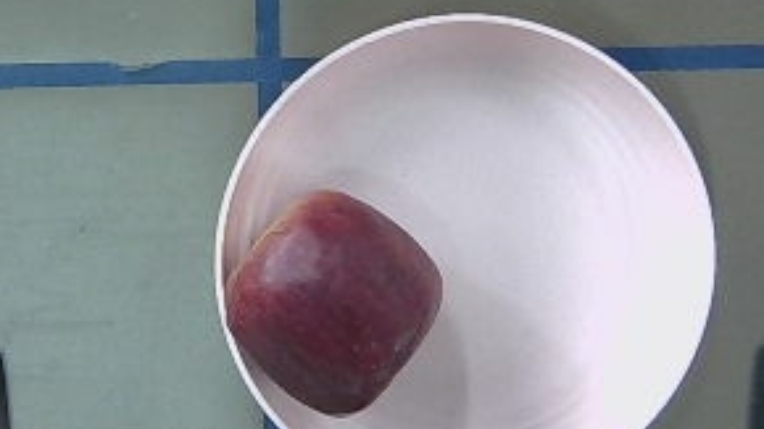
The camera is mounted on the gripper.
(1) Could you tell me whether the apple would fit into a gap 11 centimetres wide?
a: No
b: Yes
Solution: b
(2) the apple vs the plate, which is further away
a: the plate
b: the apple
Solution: a
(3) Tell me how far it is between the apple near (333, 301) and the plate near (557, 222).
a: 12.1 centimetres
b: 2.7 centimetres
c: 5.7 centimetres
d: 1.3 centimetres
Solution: a
